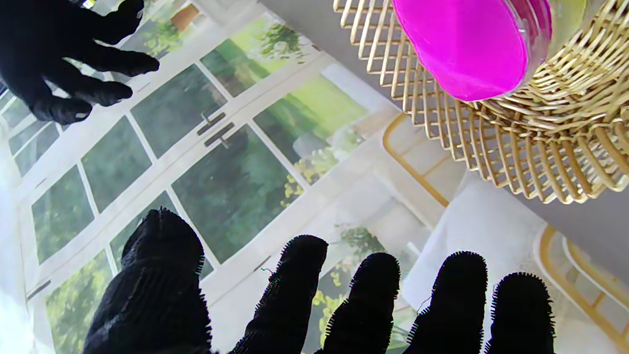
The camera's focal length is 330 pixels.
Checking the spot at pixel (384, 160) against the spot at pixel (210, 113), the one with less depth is the spot at pixel (384, 160).
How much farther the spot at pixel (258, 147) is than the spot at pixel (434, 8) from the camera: 0.492 m.
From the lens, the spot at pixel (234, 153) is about 0.662 m away.
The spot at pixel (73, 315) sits 0.628 m from the camera.
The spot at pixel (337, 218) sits 0.551 m from the camera.
